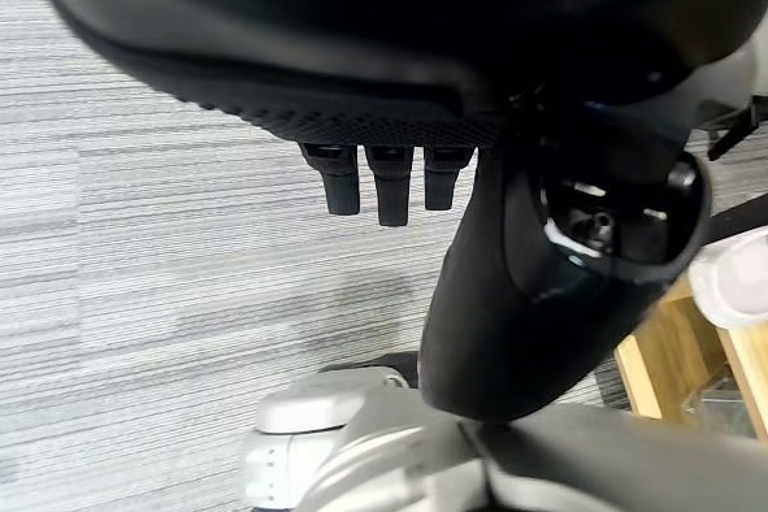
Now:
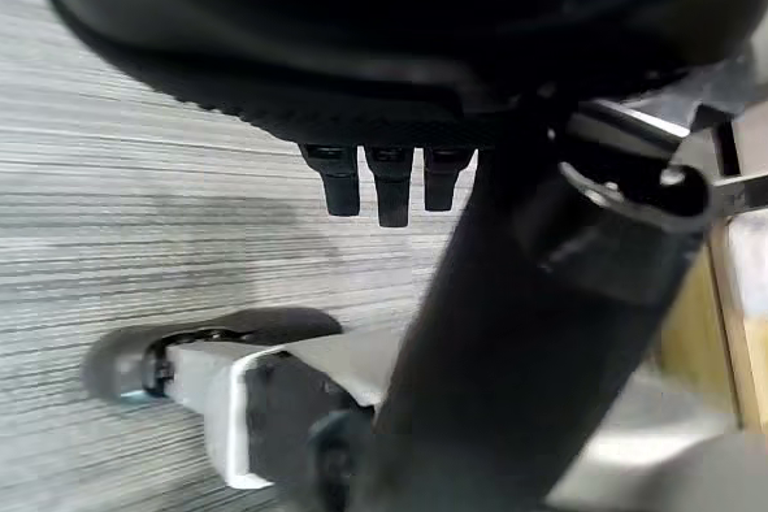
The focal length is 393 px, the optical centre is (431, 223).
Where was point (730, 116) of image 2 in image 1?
on the gripper
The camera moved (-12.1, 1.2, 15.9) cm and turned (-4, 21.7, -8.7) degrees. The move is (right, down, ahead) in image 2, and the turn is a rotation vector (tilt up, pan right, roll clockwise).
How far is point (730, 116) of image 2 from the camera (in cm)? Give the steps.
In image 1: it moves with the camera, so can't triangulate
Depth ≈ 6.0 cm
